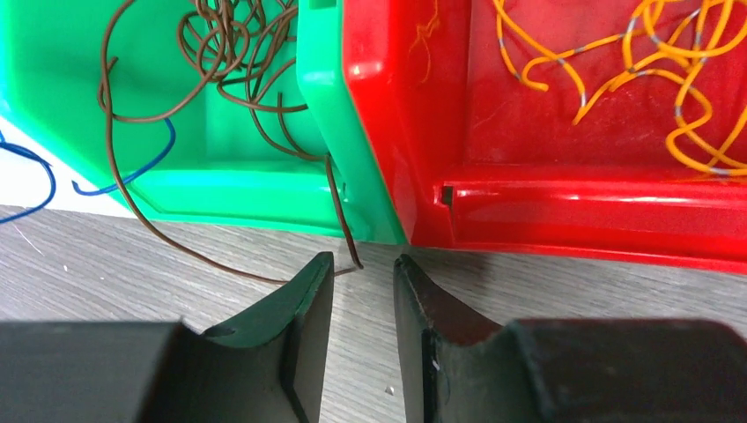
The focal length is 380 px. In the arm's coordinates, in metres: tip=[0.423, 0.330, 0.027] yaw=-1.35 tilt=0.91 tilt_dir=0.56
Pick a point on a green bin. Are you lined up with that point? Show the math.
Green bin: pixel (224, 181)
Going straight down, the gripper lands at: (370, 259)
Gap right in the image ~ -0.033 m
Gap up in the image ~ 0.030 m
Image right, in the arm's axes = (cos(yaw), sin(yaw)) = (cos(-1.35), sin(-1.35)) = (0.219, -0.976)
Image up, in the arm's axes = (-sin(yaw), cos(yaw)) = (0.976, 0.219)
Move = gap right * image right + gap up * image up = -0.033 * (0.219, -0.976) + 0.030 * (0.976, 0.219) = (0.022, 0.039) m
Goal = tip + move = (0.423, 0.330) + (0.022, 0.039) = (0.445, 0.369) m
Distance to move = sqrt(0.022**2 + 0.039**2) = 0.045 m
Lined up (within 0.02 m)? 0.045 >= 0.02, so no
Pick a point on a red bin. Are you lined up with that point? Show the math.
Red bin: pixel (517, 181)
Going straight down, the gripper lands at: (370, 259)
Gap right in the image ~ 0.059 m
Gap up in the image ~ 0.028 m
Image right, in the arm's axes = (cos(yaw), sin(yaw)) = (cos(-1.35), sin(-1.35)) = (0.219, -0.976)
Image up, in the arm's axes = (-sin(yaw), cos(yaw)) = (0.976, 0.219)
Move = gap right * image right + gap up * image up = 0.059 * (0.219, -0.976) + 0.028 * (0.976, 0.219) = (0.040, -0.051) m
Goal = tip + move = (0.423, 0.330) + (0.040, -0.051) = (0.463, 0.279) m
Distance to move = sqrt(0.040**2 + (-0.051)**2) = 0.065 m
Lined up (within 0.02 m)? 0.065 >= 0.02, so no
